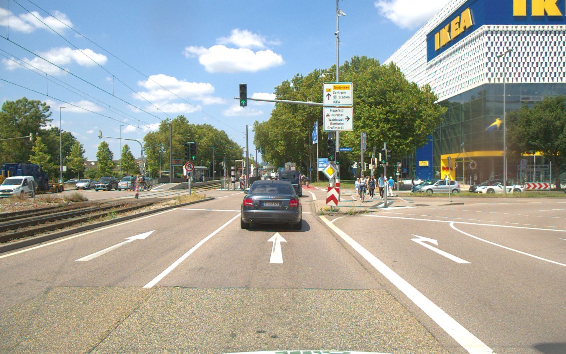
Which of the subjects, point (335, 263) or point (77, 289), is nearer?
point (77, 289)

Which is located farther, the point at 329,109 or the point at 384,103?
the point at 384,103

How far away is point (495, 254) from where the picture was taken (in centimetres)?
991

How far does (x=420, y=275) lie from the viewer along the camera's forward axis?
7.48 metres

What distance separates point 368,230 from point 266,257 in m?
5.83

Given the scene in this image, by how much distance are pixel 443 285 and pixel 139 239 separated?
7325 mm

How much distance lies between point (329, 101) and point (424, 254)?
633 inches

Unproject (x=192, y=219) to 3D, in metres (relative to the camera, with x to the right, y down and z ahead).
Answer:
(-3.34, 1.53, 16.64)

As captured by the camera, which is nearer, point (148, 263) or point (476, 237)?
point (148, 263)

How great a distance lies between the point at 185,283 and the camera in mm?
6801

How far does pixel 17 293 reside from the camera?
617 cm

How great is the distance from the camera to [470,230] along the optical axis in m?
15.0

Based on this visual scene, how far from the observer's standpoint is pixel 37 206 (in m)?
25.9

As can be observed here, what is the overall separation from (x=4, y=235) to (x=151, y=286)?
10.3 m

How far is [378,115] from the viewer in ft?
209

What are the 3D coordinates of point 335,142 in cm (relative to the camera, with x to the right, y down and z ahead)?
(770, -487, 7713)

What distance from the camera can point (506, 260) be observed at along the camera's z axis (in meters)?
9.15

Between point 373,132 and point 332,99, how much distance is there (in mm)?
40229

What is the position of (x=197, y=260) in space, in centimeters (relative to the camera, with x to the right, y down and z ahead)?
(-163, 149, 859)

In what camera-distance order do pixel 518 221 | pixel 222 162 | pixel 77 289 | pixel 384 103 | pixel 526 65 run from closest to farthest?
pixel 77 289 < pixel 518 221 < pixel 222 162 < pixel 384 103 < pixel 526 65

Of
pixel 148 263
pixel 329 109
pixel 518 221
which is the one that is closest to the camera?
pixel 148 263

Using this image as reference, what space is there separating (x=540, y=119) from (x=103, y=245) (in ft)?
186

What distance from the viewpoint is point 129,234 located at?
12270 mm
